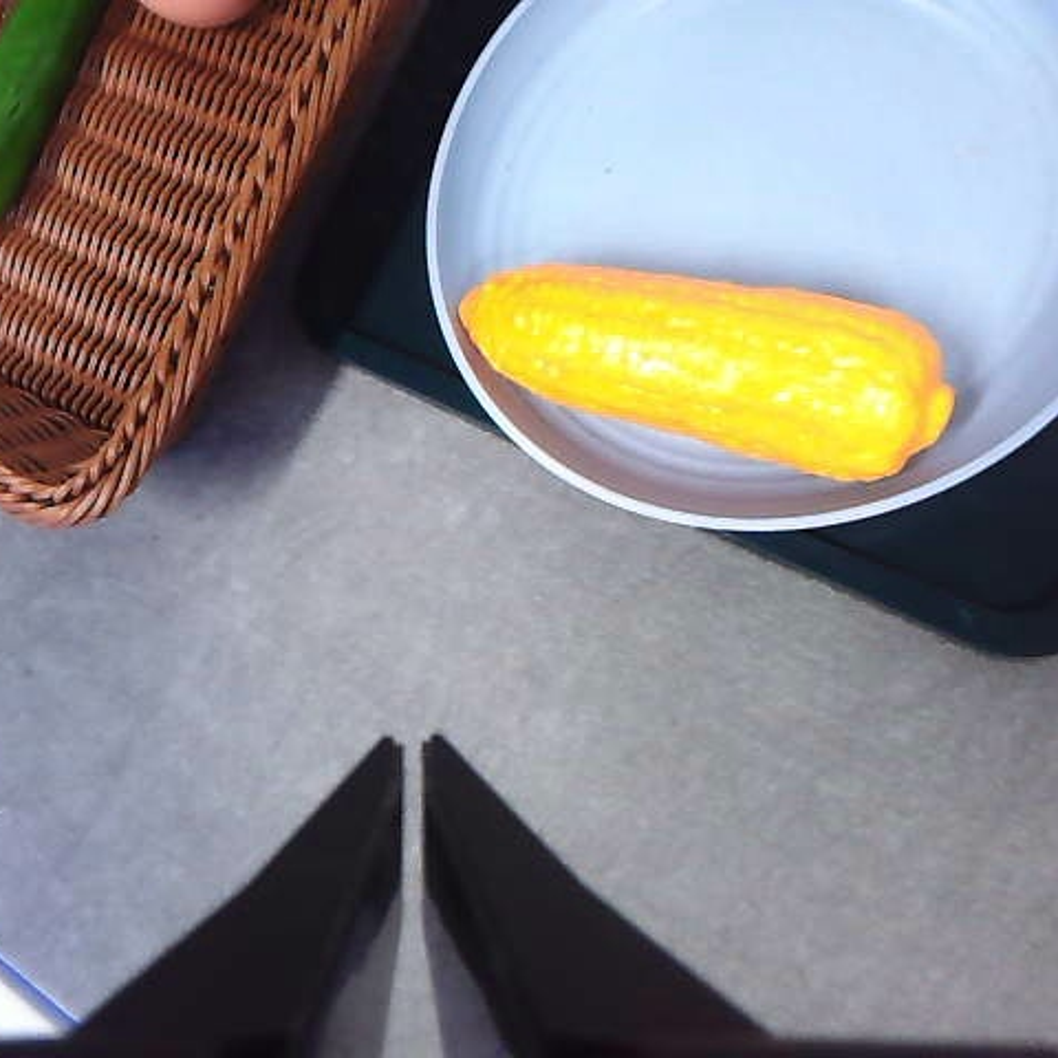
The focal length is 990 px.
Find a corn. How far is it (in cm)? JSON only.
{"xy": [710, 371], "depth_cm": 26.9}
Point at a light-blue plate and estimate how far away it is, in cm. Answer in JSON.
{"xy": [609, 131], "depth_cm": 33.1}
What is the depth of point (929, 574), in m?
0.282
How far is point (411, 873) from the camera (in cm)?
30.8
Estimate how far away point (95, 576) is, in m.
0.372
